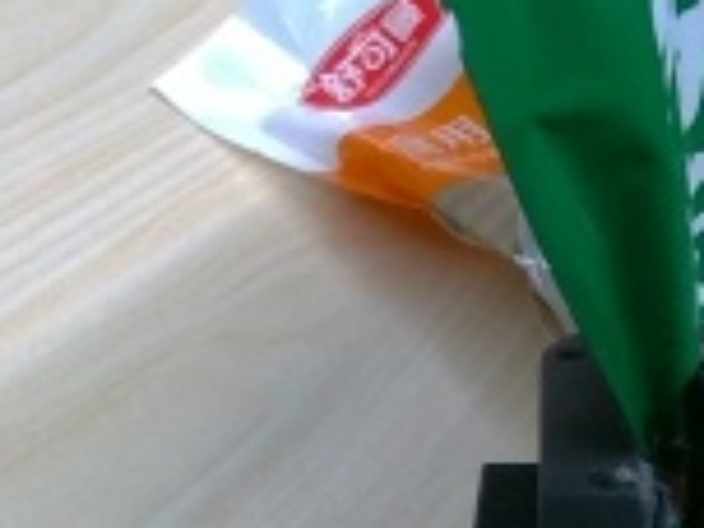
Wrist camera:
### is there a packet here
Yes.

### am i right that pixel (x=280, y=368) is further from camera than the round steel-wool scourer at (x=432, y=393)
I can't answer that: there isn't a round steel-wool scourer in the photo.

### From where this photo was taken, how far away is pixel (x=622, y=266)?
8.2 cm.

